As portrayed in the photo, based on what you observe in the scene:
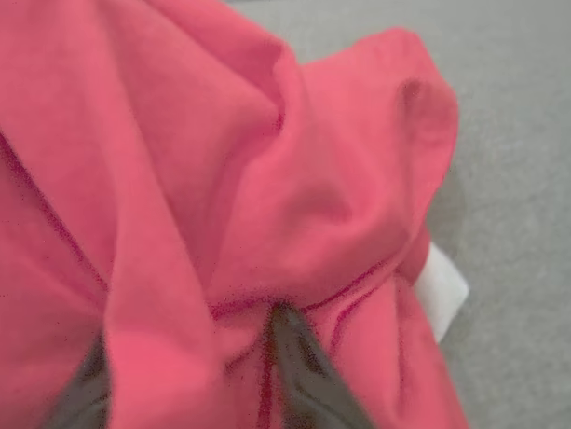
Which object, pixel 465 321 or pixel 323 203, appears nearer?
pixel 323 203

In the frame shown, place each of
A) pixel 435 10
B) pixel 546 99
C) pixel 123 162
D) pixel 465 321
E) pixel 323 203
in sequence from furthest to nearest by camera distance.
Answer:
pixel 435 10 → pixel 546 99 → pixel 465 321 → pixel 323 203 → pixel 123 162

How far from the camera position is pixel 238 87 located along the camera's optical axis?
10.8cm

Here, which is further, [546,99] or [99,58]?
[546,99]

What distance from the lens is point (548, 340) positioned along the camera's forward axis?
0.146 m

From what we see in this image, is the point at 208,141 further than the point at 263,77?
No

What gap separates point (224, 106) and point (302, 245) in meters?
0.035

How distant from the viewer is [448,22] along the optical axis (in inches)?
11.09

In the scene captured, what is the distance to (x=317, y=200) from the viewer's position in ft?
0.357

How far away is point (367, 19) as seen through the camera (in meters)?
0.277

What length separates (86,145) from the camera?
85 millimetres

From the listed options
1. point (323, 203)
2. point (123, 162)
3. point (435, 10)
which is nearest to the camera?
point (123, 162)

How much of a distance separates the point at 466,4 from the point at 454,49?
0.059 metres

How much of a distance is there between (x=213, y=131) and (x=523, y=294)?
11.4 cm

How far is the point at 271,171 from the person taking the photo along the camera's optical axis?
106 mm

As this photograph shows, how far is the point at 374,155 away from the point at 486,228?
0.067 m

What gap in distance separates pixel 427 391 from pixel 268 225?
49mm

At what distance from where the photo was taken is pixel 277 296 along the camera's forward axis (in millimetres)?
101

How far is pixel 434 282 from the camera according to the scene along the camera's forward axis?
5.22 inches

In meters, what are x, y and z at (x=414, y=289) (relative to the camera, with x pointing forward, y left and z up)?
(0.131, -0.035, -0.021)

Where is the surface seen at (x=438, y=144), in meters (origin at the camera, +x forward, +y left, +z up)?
(0.158, -0.047, 0.021)

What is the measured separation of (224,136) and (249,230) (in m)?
0.021

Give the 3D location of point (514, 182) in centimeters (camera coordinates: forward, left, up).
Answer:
(19.1, -8.5, 1.1)
